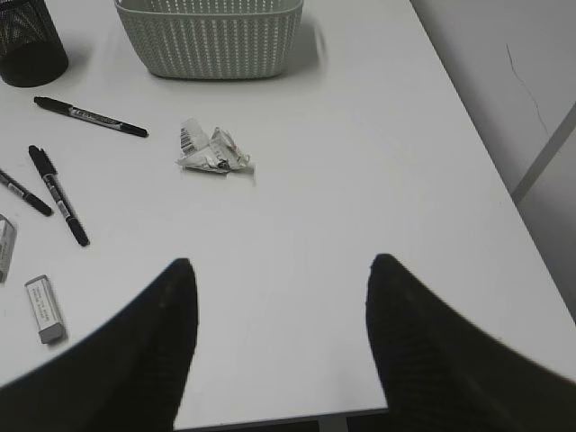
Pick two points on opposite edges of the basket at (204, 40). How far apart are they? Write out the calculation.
Actual span ≈ 17.6 cm
Edges: (130, 39), (293, 39)
Apparent span = 293 − 130 = 163 px
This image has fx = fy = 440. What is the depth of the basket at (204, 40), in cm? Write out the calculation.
Distance = focal length × actual span ÷ apparent span = 440 × 17.6 ÷ 163 = 47.5 cm
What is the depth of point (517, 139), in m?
0.462
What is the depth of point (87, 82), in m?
0.513
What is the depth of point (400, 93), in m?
0.517
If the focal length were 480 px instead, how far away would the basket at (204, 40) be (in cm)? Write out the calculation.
Distance = focal length × actual span ÷ apparent span = 480 × 17.6 ÷ 163 = 51.8 cm
